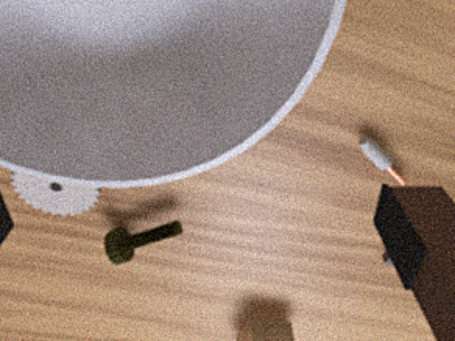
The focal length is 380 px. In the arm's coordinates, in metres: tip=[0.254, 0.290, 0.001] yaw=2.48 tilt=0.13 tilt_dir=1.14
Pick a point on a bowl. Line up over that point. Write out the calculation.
Bowl: at (92, 5)
Where the gripper would land: (198, 101)
Offset right in the image ≈ -0.035 m
Offset up in the image ≈ 0.031 m
Image right, in the arm's axes = (cos(yaw), sin(yaw)) = (cos(2.48), sin(2.48)) = (-0.789, 0.614)
Image up, in the arm's axes = (-sin(yaw), cos(yaw)) = (-0.614, -0.789)
Move = offset right × image right + offset up × image up = -0.035 × (-0.789, 0.614) + 0.031 × (-0.614, -0.789) = (0.009, -0.046) m
New position = tip + move = (0.254, 0.290) + (0.009, -0.046) = (0.263, 0.244) m
Distance to move = √(0.009² + (-0.046)²) = 0.047 m
Lined up already (within 0.02 m)? 0.047 ≥ 0.02, so no
